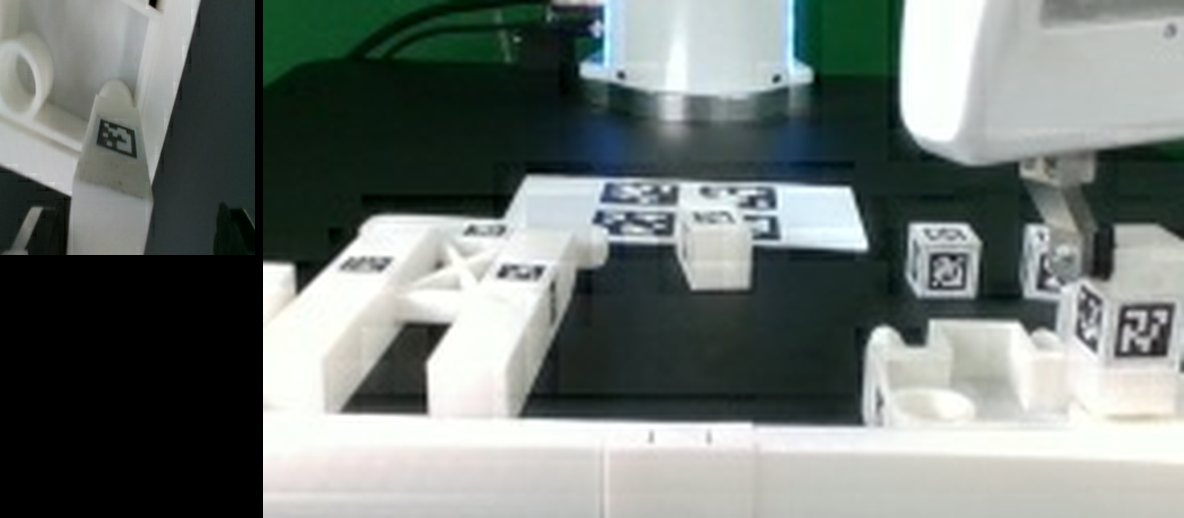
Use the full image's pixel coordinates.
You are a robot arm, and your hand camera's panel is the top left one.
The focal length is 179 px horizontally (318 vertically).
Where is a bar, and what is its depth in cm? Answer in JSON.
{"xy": [114, 148], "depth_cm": 8.7}
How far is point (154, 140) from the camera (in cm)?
13.5
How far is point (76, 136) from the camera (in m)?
0.14
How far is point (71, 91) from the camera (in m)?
0.15
